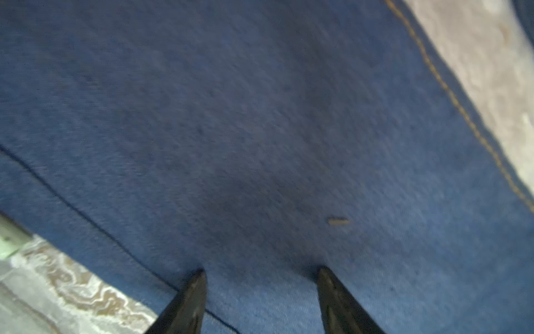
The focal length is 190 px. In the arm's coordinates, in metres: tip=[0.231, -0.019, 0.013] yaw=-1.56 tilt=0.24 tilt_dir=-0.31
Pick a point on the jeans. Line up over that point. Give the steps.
Jeans: pixel (201, 125)
Spot straight below the gripper: (262, 276)
Gap right in the image: about -0.025 m
Gap up in the image: about 0.070 m
Image right, in the arm's axes = (cos(yaw), sin(yaw)) = (cos(-1.56), sin(-1.56)) = (0.011, -1.000)
Image up, in the arm's axes = (-sin(yaw), cos(yaw)) = (1.000, 0.011)
Move = gap right * image right + gap up * image up = -0.025 * (0.011, -1.000) + 0.070 * (1.000, 0.011) = (0.070, 0.026) m
Goal = tip + move = (0.231, -0.019) + (0.070, 0.026) = (0.301, 0.007) m
Distance to move = sqrt(0.070^2 + 0.026^2) = 0.075 m
Lined up before moving (within 0.02 m)? 0.075 >= 0.02, so no
